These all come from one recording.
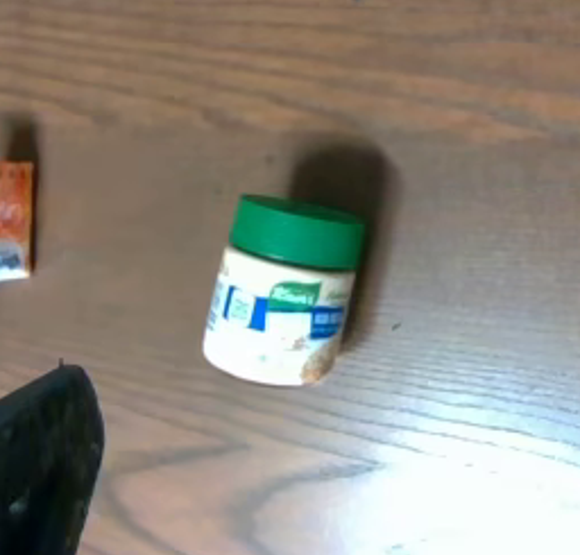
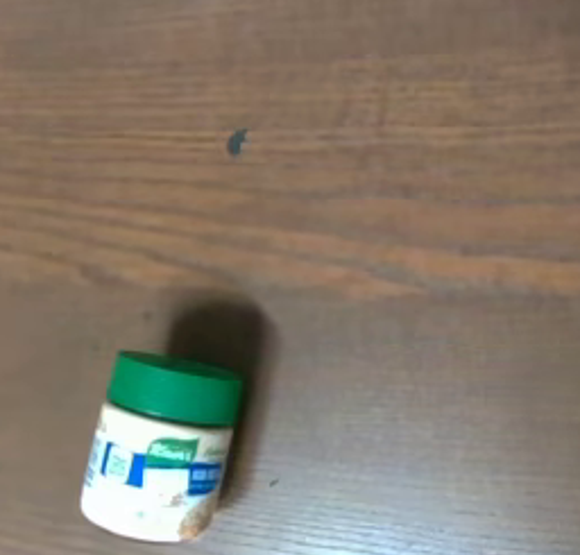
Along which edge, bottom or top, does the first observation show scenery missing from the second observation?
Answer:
bottom
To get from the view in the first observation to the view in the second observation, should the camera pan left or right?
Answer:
right
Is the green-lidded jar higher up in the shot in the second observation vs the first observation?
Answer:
no
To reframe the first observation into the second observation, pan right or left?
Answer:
right
